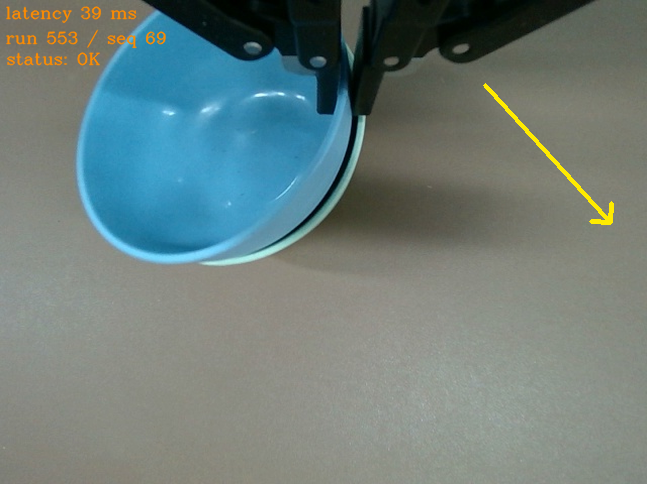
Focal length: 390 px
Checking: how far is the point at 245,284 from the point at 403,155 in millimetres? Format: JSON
{"estimate_mm": 117}
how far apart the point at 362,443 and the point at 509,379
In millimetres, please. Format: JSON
{"estimate_mm": 81}
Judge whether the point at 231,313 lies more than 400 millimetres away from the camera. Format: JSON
{"estimate": false}
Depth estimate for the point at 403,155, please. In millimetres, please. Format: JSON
{"estimate_mm": 225}
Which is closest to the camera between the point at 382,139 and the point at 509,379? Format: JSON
{"estimate": "point at 509,379"}
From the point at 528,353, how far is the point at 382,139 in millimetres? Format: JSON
{"estimate_mm": 138}
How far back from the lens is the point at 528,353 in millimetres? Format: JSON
{"estimate_mm": 194}
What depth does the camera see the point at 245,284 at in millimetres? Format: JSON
{"estimate_mm": 226}
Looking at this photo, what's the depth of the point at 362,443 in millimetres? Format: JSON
{"estimate_mm": 200}
